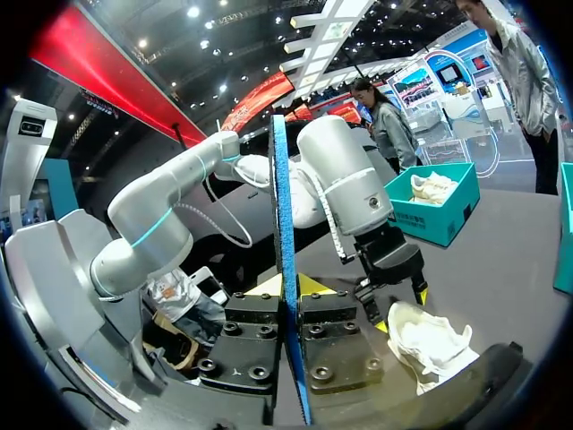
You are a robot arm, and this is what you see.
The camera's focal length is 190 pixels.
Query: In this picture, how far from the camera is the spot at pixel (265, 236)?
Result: Maybe 107.3 inches.
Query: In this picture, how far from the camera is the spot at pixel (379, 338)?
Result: Maybe 12.5 inches.
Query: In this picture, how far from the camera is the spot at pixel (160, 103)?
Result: Maybe 152.3 inches.
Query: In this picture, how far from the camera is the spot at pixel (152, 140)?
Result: Maybe 187.8 inches.
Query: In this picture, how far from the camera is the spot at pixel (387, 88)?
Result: Maybe 227.6 inches.
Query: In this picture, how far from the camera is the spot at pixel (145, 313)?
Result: Maybe 52.4 inches.
